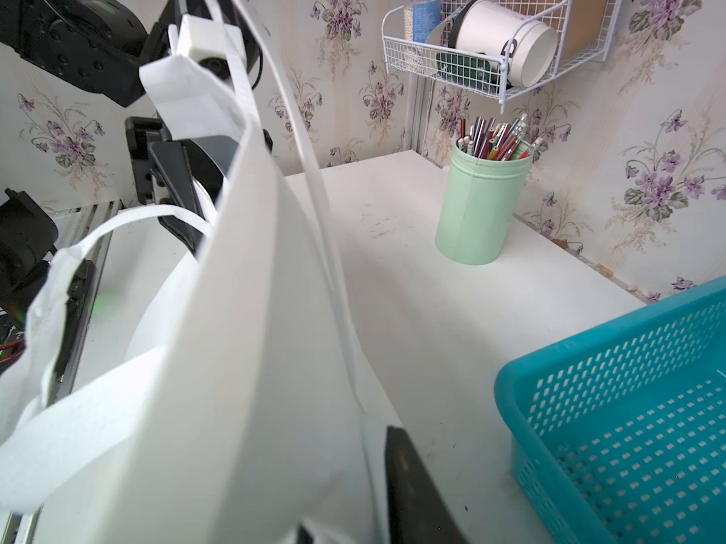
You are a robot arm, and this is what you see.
[request] Moving sideways, through which edge could the blue basket at <639, 410> leave the frame only after the longer trip: right or left?
[A] right
[B] left
[reply] B
[request] Would the centre of the photo get closer to the blue basket at <639, 410> if the blue basket at <639, 410> were nudged slightly leftward?
[A] no
[B] yes
[reply] B
